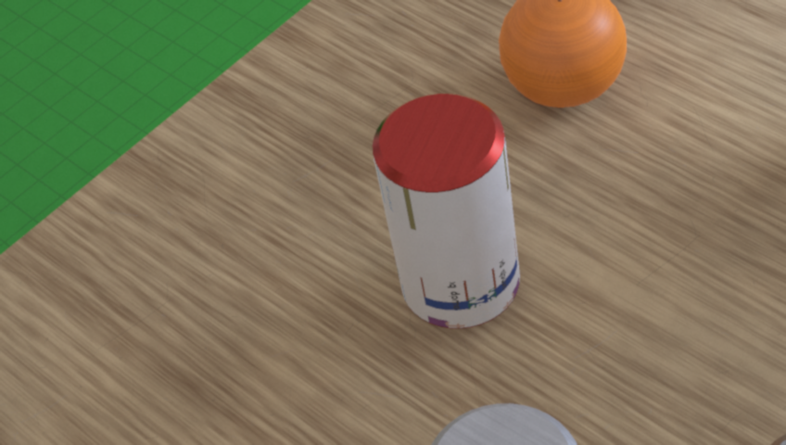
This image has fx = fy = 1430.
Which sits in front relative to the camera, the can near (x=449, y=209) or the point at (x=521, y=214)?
The can near (x=449, y=209)
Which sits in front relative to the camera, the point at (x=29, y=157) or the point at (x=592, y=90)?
The point at (x=592, y=90)
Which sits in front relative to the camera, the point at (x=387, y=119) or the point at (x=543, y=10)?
The point at (x=387, y=119)
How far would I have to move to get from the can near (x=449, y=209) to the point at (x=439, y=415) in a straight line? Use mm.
117 millimeters
